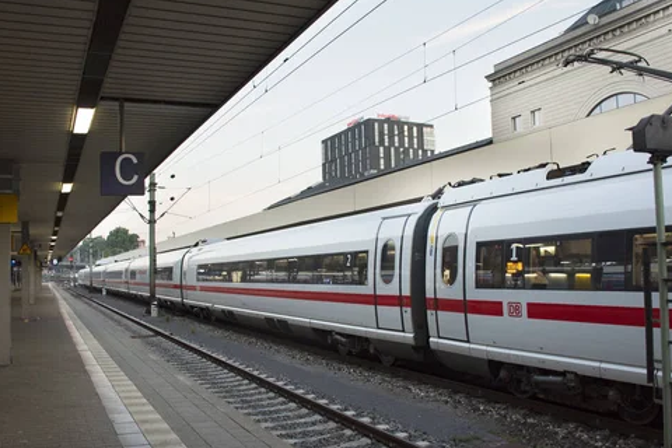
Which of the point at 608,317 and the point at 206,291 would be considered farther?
the point at 206,291

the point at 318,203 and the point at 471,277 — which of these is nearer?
the point at 471,277

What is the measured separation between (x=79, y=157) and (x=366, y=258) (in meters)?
6.88

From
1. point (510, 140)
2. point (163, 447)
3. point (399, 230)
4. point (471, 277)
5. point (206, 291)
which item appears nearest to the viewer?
point (163, 447)

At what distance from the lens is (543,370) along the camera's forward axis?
327 inches

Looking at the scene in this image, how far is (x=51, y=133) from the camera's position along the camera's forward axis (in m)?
11.9

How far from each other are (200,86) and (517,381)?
6.16m

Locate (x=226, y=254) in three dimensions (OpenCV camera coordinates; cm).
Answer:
(-369, 101, 2226)

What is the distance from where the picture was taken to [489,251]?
897 cm

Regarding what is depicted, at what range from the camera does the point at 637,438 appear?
6.90 meters

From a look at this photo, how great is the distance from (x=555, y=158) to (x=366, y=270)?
4.19 metres

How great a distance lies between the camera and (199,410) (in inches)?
334

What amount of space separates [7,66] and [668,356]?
795 centimetres

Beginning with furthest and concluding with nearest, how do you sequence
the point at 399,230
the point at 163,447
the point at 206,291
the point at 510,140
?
the point at 206,291
the point at 510,140
the point at 399,230
the point at 163,447

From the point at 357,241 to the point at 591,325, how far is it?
6063 mm

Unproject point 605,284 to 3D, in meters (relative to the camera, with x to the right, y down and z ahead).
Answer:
(2.94, 0.67, 7.23)

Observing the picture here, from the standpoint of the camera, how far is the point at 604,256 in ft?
23.9

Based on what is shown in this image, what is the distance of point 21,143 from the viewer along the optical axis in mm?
12509

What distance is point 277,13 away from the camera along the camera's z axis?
7079 millimetres

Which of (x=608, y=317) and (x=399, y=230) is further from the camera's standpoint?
(x=399, y=230)

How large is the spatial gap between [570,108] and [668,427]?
2070 cm

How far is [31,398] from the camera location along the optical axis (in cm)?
905

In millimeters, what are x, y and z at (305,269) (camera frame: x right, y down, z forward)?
(-693, 1050, 15288)
